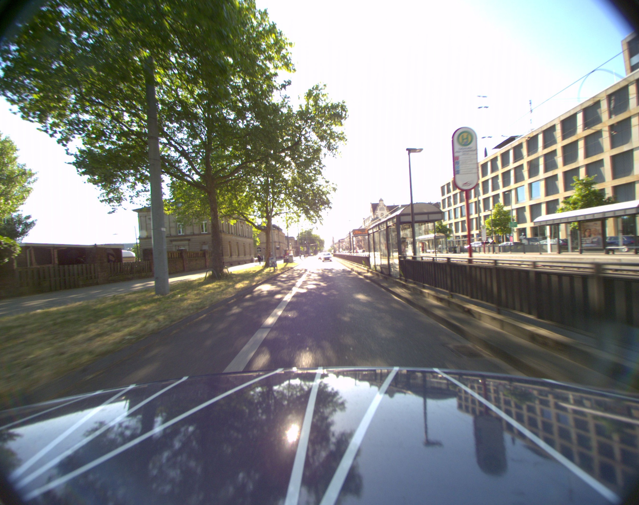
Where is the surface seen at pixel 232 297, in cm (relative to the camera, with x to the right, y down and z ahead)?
(-319, 153, 813)

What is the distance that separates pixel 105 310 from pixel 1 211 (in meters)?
20.8

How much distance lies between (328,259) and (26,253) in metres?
30.7

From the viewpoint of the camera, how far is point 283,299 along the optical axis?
8039mm

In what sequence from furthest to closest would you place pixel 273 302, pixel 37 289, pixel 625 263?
pixel 37 289, pixel 625 263, pixel 273 302

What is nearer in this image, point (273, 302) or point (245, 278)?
point (273, 302)

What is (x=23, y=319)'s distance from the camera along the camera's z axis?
6642 mm

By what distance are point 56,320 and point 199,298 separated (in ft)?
11.8

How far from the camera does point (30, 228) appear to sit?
19.4 m

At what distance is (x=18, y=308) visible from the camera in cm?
879

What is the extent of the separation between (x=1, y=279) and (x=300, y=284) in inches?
554

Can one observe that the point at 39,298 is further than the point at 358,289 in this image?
Yes

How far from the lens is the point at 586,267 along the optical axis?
1167cm

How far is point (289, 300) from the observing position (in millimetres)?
7947

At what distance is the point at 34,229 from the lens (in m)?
19.5

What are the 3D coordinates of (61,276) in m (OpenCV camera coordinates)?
(-15.00, 1.22, 12.98)

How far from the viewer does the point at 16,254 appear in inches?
433

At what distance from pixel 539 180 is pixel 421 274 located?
46.4 m

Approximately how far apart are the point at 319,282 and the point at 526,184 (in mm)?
46426

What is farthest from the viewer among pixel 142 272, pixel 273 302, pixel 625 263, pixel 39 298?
pixel 142 272

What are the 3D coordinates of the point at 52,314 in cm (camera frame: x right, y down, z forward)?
(-872, 193, 730)

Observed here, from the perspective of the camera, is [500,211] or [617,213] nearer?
[617,213]

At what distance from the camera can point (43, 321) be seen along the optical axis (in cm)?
622
